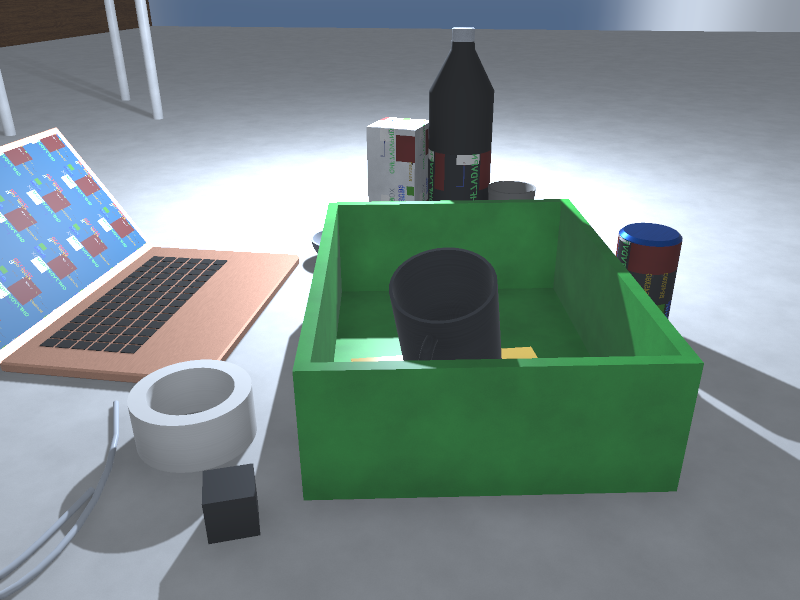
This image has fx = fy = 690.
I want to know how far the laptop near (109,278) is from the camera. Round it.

92 centimeters.

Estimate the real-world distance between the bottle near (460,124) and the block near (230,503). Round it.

59 centimeters.

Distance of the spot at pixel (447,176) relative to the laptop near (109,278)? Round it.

47 centimeters.

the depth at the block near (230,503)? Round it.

50 centimeters.

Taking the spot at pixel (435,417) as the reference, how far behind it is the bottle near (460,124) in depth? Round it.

39 centimeters.

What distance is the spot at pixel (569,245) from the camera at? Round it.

82 centimeters.

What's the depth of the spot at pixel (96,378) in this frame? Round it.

71 centimeters.

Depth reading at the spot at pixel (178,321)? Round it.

81 centimeters.

